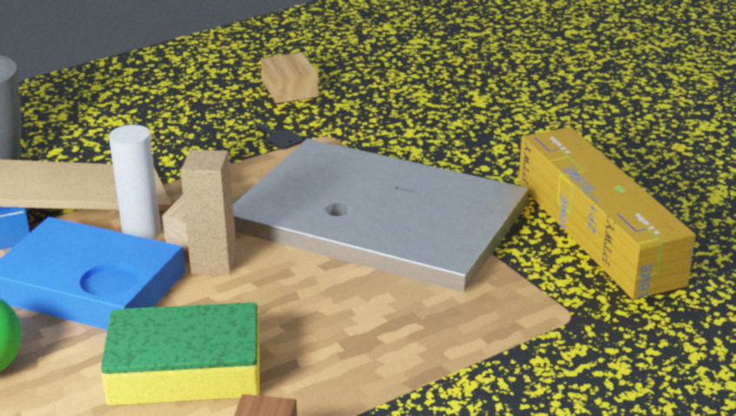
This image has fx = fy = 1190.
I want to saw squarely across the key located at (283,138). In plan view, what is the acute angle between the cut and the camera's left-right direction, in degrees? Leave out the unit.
41
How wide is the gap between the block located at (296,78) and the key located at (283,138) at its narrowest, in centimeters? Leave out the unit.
4.9
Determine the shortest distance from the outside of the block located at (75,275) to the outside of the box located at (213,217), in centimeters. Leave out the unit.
0.5
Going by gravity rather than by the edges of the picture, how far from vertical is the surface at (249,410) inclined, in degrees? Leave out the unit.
90
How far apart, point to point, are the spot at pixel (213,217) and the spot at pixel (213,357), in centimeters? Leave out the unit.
14.4
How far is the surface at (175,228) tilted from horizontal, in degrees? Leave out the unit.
90
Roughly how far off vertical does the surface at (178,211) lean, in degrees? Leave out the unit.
90
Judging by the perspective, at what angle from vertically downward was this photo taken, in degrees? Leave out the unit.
59
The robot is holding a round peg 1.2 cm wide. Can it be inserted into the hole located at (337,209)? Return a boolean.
True
